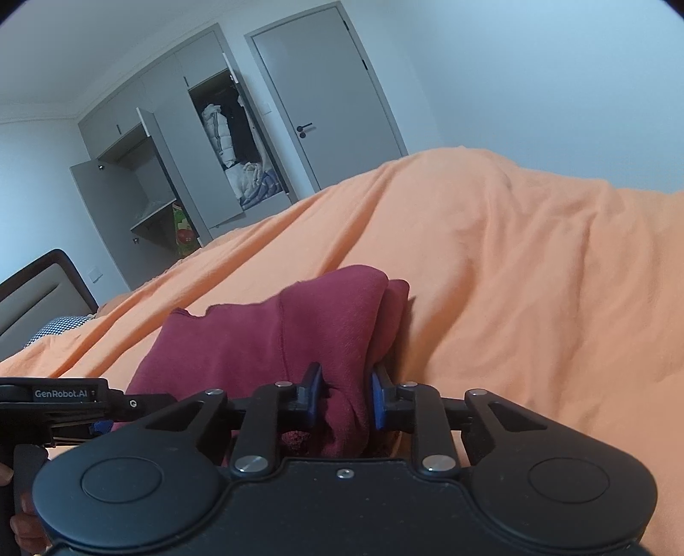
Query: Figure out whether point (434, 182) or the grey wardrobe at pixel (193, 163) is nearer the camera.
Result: Going with point (434, 182).
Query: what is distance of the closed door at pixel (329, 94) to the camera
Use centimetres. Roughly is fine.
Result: Estimated at 232 cm.
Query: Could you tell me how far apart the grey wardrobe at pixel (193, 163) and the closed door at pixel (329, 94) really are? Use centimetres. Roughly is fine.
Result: Straight line: 132 cm.
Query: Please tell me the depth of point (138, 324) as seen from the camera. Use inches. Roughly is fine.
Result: It's 18 in away.
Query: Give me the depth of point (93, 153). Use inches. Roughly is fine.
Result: It's roughly 84 in from the lens.
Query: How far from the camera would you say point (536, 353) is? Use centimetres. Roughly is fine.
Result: It's 14 cm away.
